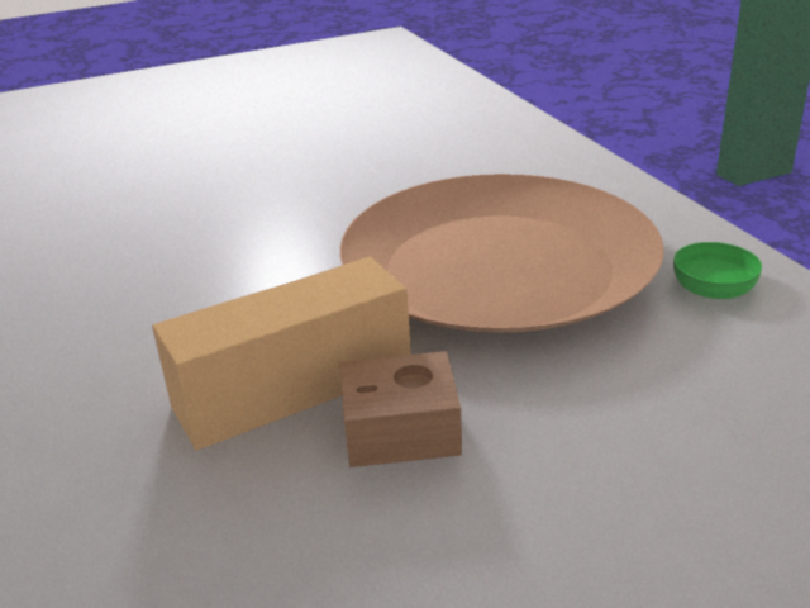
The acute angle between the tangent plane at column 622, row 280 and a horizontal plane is 28 deg.
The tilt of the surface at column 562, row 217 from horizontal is 27 deg.
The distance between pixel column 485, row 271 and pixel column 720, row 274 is 19.9 cm.
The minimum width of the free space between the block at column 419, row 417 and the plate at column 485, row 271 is 4.7 cm.
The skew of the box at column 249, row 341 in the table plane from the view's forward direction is 62 deg.
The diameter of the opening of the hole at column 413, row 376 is 2.6 cm.
